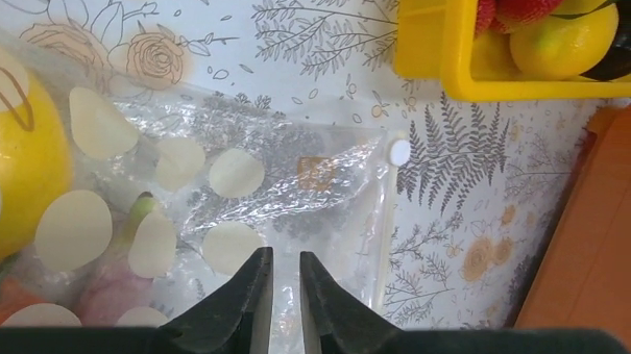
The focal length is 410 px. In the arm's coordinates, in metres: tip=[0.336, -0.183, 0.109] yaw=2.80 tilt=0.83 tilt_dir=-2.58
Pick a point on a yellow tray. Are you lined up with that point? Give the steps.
Yellow tray: pixel (437, 48)
Spot straight below the gripper: (195, 207)
Error right in the image ≈ 0.131 m
Error up in the image ≈ 0.085 m
Image right, in the arm's axes = (cos(yaw), sin(yaw)) = (cos(2.80), sin(2.80)) = (-0.942, 0.335)
Image up, in the arm's axes = (-sin(yaw), cos(yaw)) = (-0.335, -0.942)
Move = error right * image right + error up * image up = 0.131 * (-0.942, 0.335) + 0.085 * (-0.335, -0.942) = (-0.152, -0.036) m
Target = tip + move = (0.336, -0.183) + (-0.152, -0.036) = (0.184, -0.219) m
Length of the move = sqrt((-0.152)^2 + (-0.036)^2) = 0.156 m
Lined up (within 0.02 m)? 0.156 >= 0.02, so no
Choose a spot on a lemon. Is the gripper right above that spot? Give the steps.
Lemon: pixel (555, 48)
Spot straight below the gripper: (195, 207)
Error right in the image ≈ 0.240 m
Error up in the image ≈ 0.092 m
Image right, in the arm's axes = (cos(yaw), sin(yaw)) = (cos(2.80), sin(2.80)) = (-0.942, 0.335)
Image up, in the arm's axes = (-sin(yaw), cos(yaw)) = (-0.335, -0.942)
Move = error right * image right + error up * image up = 0.240 * (-0.942, 0.335) + 0.092 * (-0.335, -0.942) = (-0.257, -0.006) m
Target = tip + move = (0.336, -0.183) + (-0.257, -0.006) = (0.079, -0.189) m
Length of the move = sqrt((-0.257)^2 + (-0.006)^2) = 0.257 m
Lined up (within 0.02 m)? 0.257 >= 0.02, so no
